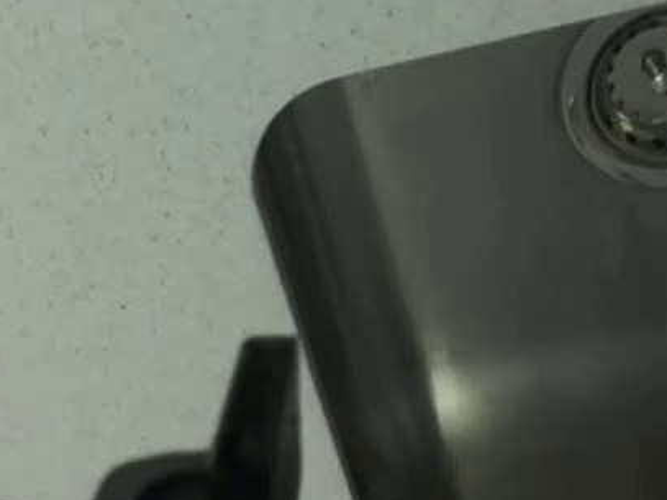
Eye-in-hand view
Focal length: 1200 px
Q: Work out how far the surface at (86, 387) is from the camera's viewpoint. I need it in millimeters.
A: ~513mm
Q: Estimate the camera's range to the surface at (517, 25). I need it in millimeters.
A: ~430mm
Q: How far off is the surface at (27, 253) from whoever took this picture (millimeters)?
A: ~481mm
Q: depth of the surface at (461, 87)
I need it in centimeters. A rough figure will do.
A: ~61cm
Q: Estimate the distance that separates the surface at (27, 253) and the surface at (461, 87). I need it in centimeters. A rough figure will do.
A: ~24cm
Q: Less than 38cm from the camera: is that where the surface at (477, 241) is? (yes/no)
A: No
